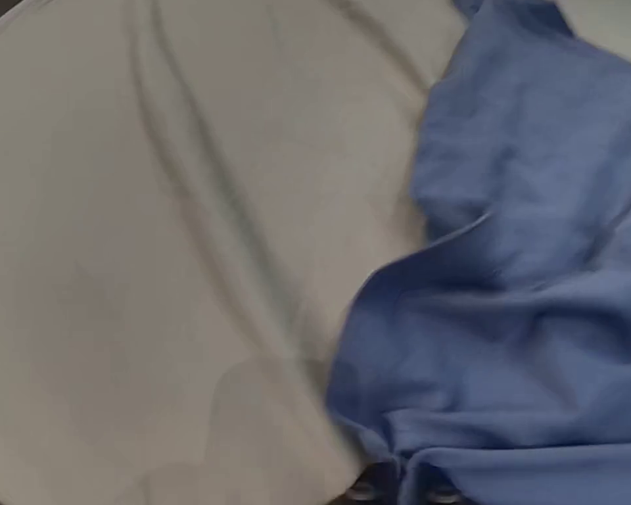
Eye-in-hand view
### Next: the spot at (553, 403) or the spot at (589, 28), which is closer to the camera?
spot at (553, 403)

### Estimate the distance from the camera to the spot at (390, 91). Give it in meters. Just the number.
0.234

### Which is nearer in depth, the spot at (377, 140) or the spot at (484, 182)?
spot at (484, 182)

### Tell me the distance from the camera to the spot at (601, 9). Give it in meters. Just the number.
0.485

